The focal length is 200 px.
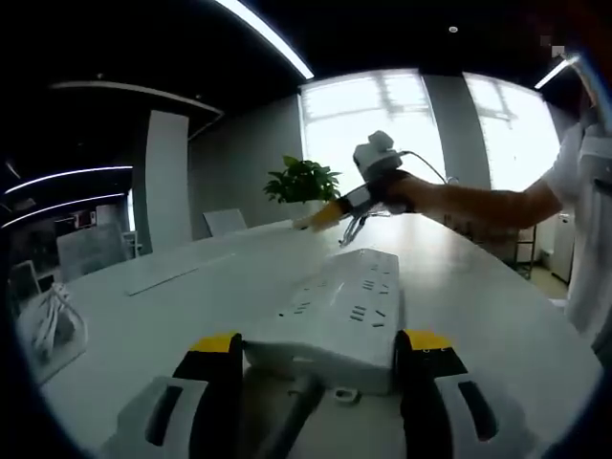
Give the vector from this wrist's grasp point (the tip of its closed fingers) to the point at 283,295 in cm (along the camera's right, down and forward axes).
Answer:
(-3.1, 1.1, 9.1)

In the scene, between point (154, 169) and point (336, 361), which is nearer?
point (336, 361)

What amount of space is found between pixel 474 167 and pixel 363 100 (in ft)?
5.366

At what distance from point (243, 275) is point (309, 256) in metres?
0.130

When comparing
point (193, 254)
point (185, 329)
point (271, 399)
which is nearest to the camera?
point (271, 399)

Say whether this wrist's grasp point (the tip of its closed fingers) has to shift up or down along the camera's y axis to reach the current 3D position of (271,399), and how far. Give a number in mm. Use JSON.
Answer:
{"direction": "down", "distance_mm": 37}

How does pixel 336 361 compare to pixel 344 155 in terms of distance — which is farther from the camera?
pixel 344 155

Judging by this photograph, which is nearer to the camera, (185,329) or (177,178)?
(185,329)

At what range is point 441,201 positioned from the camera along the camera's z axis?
11.68 inches

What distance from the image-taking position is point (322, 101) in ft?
7.583

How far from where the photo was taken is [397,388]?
82 millimetres

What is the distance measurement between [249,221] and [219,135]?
1.591m

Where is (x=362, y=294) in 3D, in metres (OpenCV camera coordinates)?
(0.036, 0.040, 0.143)

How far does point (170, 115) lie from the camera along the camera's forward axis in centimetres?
193.4

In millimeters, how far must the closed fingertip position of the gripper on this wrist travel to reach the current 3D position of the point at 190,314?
136

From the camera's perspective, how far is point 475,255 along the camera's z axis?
272 millimetres

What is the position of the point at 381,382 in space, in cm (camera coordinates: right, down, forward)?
(3.4, 7.2, 8.1)

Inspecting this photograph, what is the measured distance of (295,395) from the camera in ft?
0.285

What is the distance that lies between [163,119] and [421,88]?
3513 mm

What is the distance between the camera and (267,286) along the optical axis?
240 mm

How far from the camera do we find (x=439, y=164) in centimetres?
198.3

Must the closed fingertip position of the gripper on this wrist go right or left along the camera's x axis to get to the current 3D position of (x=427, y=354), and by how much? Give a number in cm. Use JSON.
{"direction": "right", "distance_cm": 5.5}

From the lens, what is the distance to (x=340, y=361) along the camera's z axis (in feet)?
0.277

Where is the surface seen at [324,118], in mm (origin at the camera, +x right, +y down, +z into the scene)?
(137, -1636, 2361)

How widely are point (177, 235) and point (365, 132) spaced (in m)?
2.828

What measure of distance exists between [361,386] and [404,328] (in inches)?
2.84

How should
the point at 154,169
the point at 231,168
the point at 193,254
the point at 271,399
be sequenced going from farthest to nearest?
the point at 231,168, the point at 154,169, the point at 193,254, the point at 271,399
